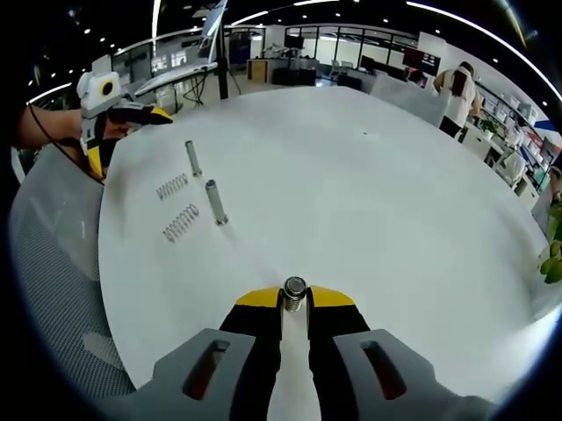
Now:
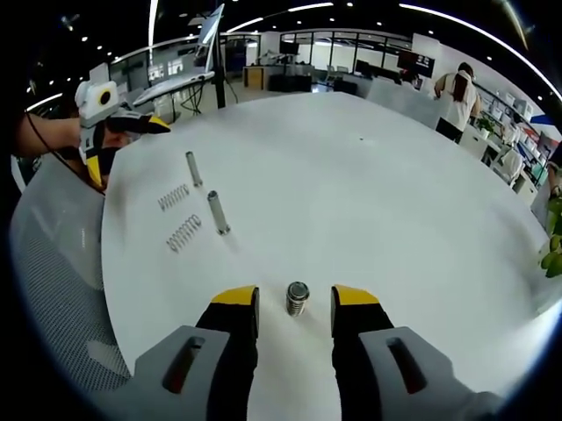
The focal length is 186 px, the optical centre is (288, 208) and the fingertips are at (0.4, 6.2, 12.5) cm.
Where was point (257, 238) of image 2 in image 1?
[256, 229]
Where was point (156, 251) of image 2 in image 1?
[153, 241]
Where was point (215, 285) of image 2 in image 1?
[214, 278]
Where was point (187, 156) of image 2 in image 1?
[186, 145]
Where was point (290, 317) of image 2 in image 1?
[287, 313]
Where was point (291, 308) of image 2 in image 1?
[288, 304]
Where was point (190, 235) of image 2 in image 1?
[187, 225]
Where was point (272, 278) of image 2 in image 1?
[270, 272]
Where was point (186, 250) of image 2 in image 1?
[183, 240]
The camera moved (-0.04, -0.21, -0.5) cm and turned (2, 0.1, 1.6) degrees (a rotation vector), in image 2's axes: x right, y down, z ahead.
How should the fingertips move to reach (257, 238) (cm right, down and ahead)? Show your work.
Same point in image 1: (256, 229)
Lens distortion: small
With the camera's turn undone = (256, 229) rotated by (-2, -0.1, -1.6) degrees = (256, 237)
Parallax in x = 256 - 257 = -1 px, too small to triangulate
Depth ≈ 21.0 cm
Right of the camera = (x - centre x) * depth / focal length = (257 - 288) * 21.0 / 186 = -3.5 cm
Down from the camera = (y - centre y) * depth / focal length = (238 - 208) * 21.0 / 186 = 3.4 cm
Offset = (right, down, depth) - fingertips = (-3.5, 3.4, 21.0) - (0.4, 6.2, 12.5) = (-3.9, -2.8, 8.5) cm
Between the fingers? no
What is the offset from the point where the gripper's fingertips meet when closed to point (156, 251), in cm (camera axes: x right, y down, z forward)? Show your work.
Same point in image 1: (153, 241)
Lens distortion: too large to triangulate
Depth ≈ 18.4 cm
Right of the camera ≈ -16.3 cm
Down from the camera ≈ 5.4 cm
Offset = (right, down, depth) - fingertips = (-16.3, 5.4, 18.4) - (0.4, 6.2, 12.5) = (-16.7, -0.8, 5.9) cm
Between the fingers? no
